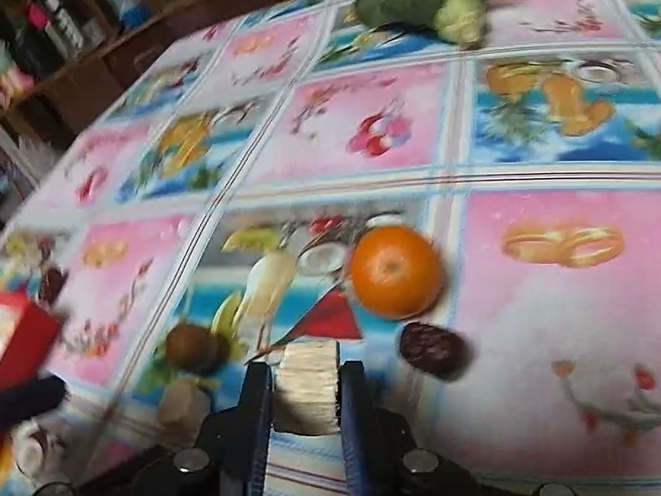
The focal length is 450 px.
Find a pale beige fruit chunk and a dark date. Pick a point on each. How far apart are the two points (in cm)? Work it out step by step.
Pale beige fruit chunk: at (304, 394), depth ≈ 11.1 cm
Dark date: at (432, 345), depth ≈ 14.5 cm
Offset across the image ≈ 4.4 cm
Depth offset = 14.5 - 11.1 = 3.4 cm
Straight-line distance = sqrt(offset across the image^2 + depth offset^2) = sqrt(4.4^2 + 3.4^2) = 5.6 cm
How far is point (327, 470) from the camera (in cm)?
14.8
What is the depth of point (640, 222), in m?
0.153
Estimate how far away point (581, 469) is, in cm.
11.1
